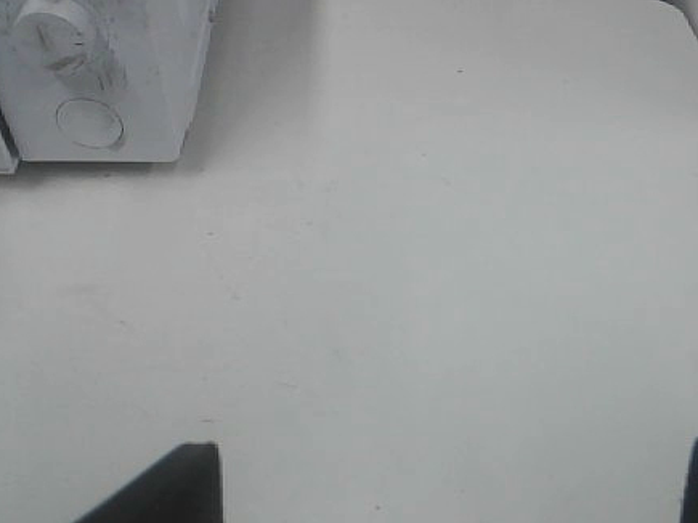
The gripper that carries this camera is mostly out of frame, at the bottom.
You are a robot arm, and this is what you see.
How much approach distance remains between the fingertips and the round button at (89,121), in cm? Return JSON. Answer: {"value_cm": 38.5}
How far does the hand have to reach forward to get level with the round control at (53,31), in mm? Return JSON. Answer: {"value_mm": 339}
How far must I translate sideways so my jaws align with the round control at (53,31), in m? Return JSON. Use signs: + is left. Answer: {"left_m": 0.198}
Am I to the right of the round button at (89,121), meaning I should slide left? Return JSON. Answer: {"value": true}
